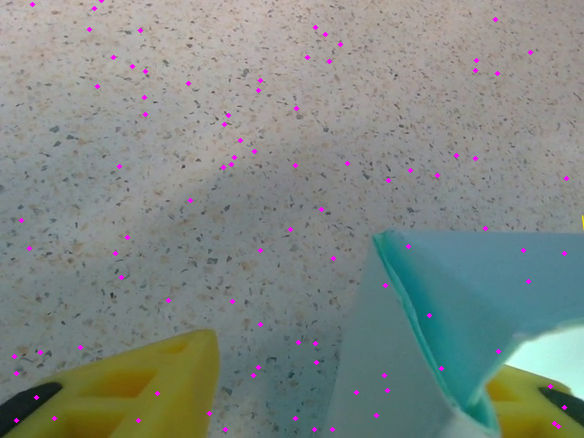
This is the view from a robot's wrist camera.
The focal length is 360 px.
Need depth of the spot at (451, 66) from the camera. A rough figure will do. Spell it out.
twenty-six centimetres
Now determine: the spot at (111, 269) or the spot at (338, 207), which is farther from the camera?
the spot at (338, 207)
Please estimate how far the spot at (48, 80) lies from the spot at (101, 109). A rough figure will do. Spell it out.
three centimetres
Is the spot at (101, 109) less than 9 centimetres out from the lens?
no
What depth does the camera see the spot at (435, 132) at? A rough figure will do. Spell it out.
twenty-three centimetres
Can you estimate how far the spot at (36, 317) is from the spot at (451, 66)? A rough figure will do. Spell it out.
twenty-nine centimetres
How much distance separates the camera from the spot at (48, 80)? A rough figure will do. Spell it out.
nineteen centimetres
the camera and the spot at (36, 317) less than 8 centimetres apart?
no
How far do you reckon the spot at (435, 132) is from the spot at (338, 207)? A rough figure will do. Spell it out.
nine centimetres
